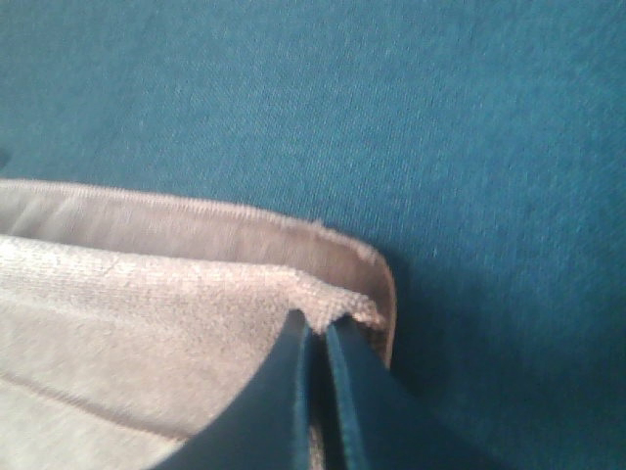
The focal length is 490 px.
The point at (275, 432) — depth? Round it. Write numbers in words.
Seven centimetres
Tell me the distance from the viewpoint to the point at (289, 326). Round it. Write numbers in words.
Ten centimetres
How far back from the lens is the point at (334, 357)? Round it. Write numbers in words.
Nine centimetres
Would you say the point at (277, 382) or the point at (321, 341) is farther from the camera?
The point at (321, 341)
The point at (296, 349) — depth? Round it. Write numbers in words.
Nine centimetres
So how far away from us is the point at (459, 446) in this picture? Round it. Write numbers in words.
Six centimetres
